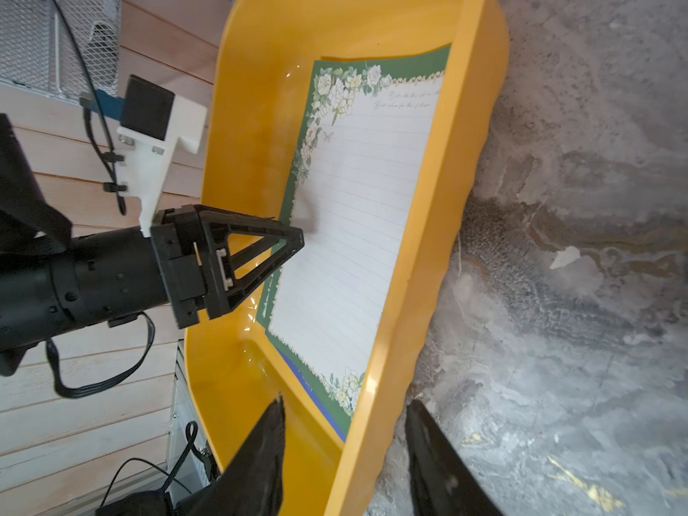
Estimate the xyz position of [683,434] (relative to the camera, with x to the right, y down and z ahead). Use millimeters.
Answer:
(126, 61, 106)

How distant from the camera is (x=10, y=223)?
0.506 feet

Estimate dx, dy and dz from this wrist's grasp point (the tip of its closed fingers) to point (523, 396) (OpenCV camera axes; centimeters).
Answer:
(8.8, 1.5, 4.8)

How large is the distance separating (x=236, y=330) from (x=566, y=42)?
1.156 ft

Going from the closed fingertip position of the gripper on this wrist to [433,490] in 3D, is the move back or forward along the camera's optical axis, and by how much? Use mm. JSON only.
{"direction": "back", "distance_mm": 18}

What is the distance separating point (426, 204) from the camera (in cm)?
10.6

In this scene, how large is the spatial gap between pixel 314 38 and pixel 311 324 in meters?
0.225

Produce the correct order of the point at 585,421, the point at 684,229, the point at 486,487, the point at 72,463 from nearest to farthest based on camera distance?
the point at 684,229
the point at 585,421
the point at 486,487
the point at 72,463

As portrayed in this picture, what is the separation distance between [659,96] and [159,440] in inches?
33.46

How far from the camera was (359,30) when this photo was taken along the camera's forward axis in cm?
20.9

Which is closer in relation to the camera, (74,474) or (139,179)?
(139,179)

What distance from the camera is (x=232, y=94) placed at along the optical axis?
26.5 cm

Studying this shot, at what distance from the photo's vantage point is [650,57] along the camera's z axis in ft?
0.368

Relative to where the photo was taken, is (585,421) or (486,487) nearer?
(585,421)

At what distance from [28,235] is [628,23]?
306 millimetres

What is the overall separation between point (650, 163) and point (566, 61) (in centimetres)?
5.7

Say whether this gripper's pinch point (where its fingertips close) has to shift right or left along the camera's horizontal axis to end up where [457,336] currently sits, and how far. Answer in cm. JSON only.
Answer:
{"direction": "right", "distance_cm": 6.5}

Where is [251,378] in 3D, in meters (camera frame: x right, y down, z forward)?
(-0.099, 0.120, 0.311)

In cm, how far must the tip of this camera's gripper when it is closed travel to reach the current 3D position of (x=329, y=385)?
15.5

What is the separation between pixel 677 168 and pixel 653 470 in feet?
0.355

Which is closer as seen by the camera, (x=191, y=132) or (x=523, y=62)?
(x=523, y=62)

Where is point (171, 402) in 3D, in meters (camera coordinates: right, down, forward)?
(-0.363, 0.284, 0.617)

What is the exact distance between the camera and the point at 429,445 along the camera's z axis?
78 mm

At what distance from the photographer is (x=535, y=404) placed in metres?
0.140

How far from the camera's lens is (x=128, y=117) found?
17.3 centimetres

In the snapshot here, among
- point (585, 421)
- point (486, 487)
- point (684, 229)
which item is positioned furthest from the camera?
point (486, 487)

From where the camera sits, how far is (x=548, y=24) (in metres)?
0.137
